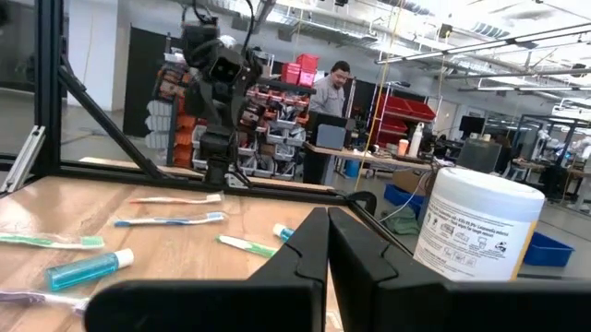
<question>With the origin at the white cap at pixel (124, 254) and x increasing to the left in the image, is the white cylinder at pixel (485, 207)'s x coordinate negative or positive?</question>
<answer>negative</answer>
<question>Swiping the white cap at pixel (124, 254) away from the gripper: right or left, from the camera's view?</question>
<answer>left</answer>
